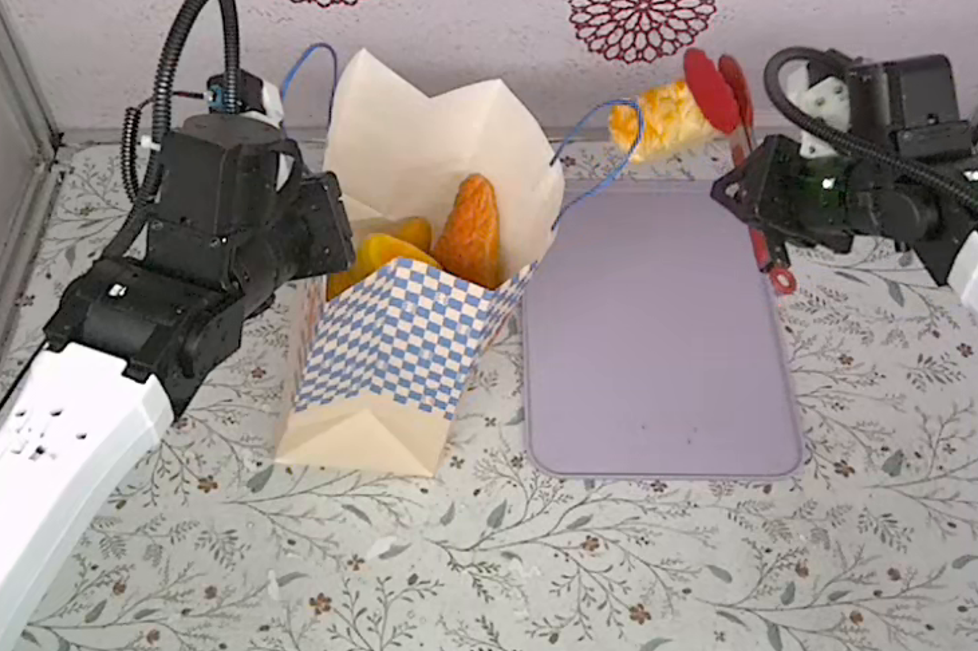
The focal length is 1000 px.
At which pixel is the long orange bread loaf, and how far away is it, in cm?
(469, 247), 93.4 cm
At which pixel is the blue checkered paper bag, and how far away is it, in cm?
(389, 359), 84.5 cm
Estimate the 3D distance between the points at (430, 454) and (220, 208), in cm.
44.4
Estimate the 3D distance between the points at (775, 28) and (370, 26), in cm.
47.6
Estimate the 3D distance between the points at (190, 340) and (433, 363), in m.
0.334
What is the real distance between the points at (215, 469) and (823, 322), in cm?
64.7
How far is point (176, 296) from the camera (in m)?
0.525
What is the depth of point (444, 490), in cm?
94.0
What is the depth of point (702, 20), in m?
1.174
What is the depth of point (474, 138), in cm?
97.6
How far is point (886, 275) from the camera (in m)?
1.105
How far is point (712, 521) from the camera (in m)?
0.924
